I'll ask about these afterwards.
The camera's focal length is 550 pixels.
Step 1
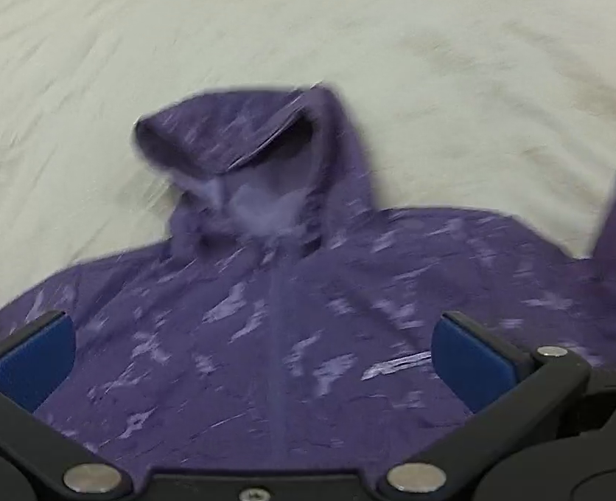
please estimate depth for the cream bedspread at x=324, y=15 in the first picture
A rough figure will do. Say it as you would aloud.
Seventy-six centimetres

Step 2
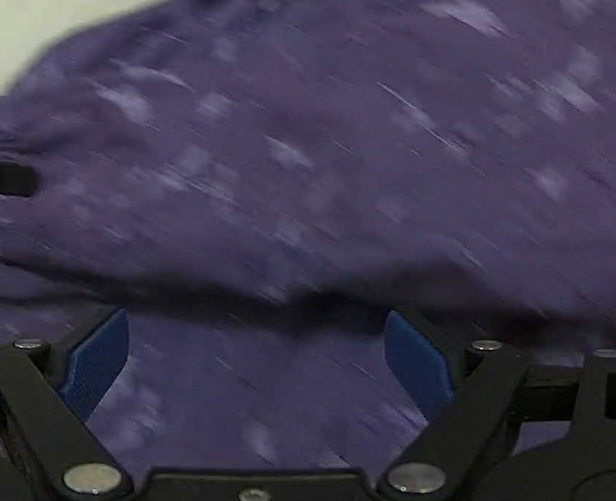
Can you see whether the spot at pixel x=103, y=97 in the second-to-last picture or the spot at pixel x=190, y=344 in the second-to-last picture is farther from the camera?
The spot at pixel x=103, y=97 in the second-to-last picture

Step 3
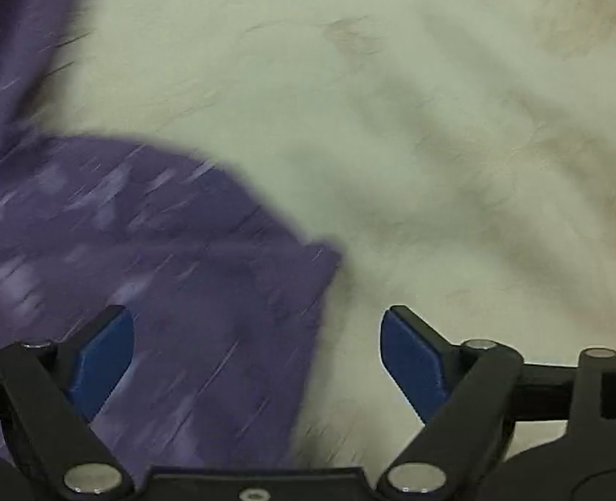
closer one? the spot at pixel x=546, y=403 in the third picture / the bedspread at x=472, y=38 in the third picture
The spot at pixel x=546, y=403 in the third picture

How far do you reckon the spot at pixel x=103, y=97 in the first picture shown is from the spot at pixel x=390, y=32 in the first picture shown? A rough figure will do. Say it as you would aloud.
Thirty-nine centimetres

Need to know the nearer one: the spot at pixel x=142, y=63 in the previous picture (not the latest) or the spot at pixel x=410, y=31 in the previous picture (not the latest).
The spot at pixel x=410, y=31 in the previous picture (not the latest)

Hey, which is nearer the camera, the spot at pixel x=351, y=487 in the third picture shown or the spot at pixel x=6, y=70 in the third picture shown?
The spot at pixel x=351, y=487 in the third picture shown

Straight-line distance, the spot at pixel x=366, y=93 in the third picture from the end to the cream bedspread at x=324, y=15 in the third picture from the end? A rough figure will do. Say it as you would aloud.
Twenty-four centimetres

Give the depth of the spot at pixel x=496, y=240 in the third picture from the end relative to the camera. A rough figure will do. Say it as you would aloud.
Forty centimetres

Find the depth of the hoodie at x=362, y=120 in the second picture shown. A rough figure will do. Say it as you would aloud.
Twenty-five centimetres

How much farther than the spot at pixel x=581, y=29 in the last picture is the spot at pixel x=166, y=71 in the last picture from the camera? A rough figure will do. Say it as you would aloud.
Five centimetres

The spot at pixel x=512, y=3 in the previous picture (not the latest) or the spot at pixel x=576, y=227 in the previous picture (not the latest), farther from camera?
The spot at pixel x=512, y=3 in the previous picture (not the latest)

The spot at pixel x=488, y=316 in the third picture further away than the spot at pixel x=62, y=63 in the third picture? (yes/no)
No

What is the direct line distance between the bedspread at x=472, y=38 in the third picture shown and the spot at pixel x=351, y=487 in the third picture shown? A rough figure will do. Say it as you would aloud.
Twenty-one centimetres

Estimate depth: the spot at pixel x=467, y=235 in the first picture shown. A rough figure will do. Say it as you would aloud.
Forty-one centimetres

